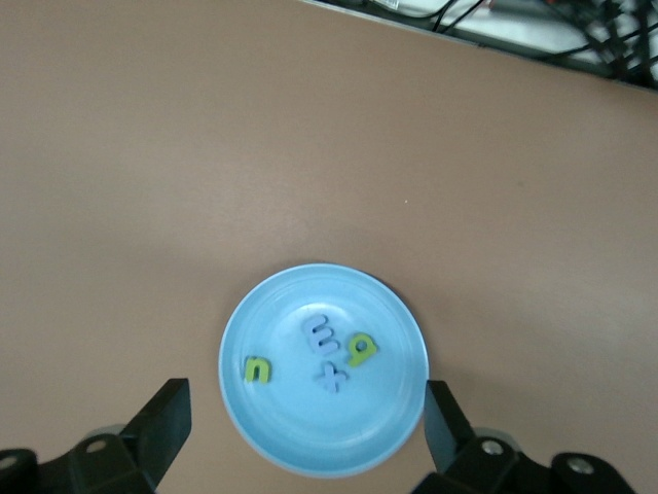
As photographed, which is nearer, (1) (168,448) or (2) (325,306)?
(1) (168,448)

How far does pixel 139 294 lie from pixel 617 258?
0.47 meters

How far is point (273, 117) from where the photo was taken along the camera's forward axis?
0.41 meters

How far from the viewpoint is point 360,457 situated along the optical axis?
0.37 m

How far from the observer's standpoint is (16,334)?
43.4 cm

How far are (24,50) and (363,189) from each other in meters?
0.41

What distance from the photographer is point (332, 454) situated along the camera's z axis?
0.38 metres

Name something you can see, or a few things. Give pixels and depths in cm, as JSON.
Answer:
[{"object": "blue plate", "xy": [329, 437], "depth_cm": 39.0}]

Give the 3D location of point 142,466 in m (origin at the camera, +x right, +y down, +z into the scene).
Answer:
(-0.054, 0.062, 0.113)

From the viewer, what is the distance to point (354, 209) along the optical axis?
397 mm

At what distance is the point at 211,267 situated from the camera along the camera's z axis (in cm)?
41.1

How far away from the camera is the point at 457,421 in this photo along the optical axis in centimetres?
11.9

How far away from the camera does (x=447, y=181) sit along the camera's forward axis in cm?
38.7

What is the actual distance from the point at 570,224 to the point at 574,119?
0.328 feet

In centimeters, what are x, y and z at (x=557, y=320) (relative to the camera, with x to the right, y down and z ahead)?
(21.4, 6.5, 37.5)

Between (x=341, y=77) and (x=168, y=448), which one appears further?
(x=341, y=77)

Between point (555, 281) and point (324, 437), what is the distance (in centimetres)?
26.9

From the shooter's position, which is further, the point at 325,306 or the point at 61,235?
the point at 61,235
